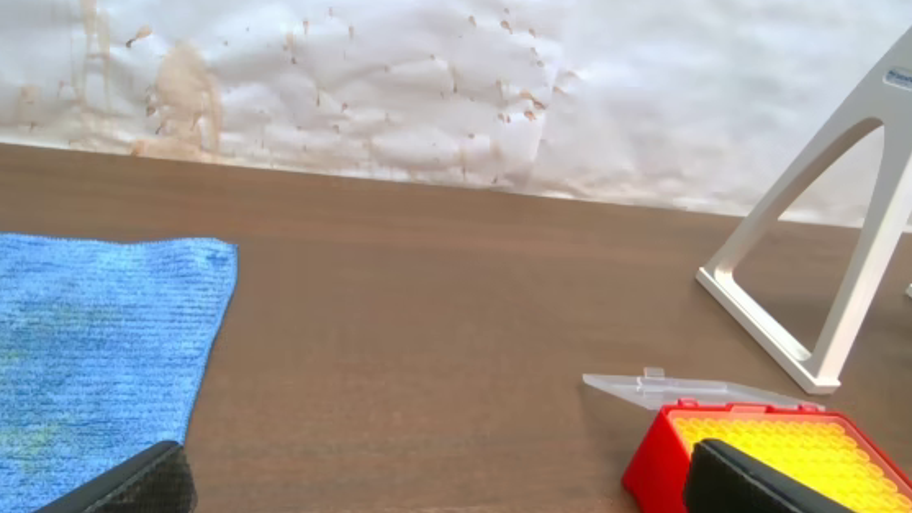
**what depth is the cloth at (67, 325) at
(in cm) Roughly is fine. Number only.**
33

**Should the end effector go left or right so it's aligned with the cloth?**
left

